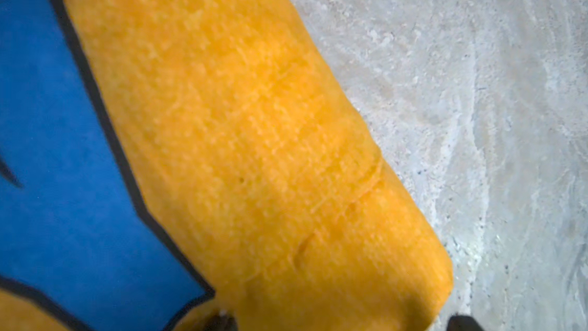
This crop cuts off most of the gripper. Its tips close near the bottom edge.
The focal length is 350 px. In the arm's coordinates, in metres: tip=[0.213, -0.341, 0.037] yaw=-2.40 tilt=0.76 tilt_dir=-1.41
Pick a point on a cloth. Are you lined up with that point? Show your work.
Cloth: pixel (269, 140)
Where the gripper would land if it went straight down: (337, 323)
Gap right in the picture ≈ -0.022 m
Gap up in the picture ≈ 0.047 m
Picture right, in the arm's axes = (cos(yaw), sin(yaw)) = (cos(-2.40), sin(-2.40)) = (-0.737, -0.675)
Picture up, in the arm's axes = (-sin(yaw), cos(yaw)) = (0.675, -0.737)
Move = gap right × picture right + gap up × picture up = -0.022 × (-0.737, -0.675) + 0.047 × (0.675, -0.737) = (0.048, -0.020) m
Goal = tip + move = (0.213, -0.341) + (0.048, -0.020) = (0.261, -0.361) m
Distance to move = √(0.048² + (-0.020)²) = 0.052 m
Lined up (within 0.02 m)? 0.052 ≥ 0.02, so no
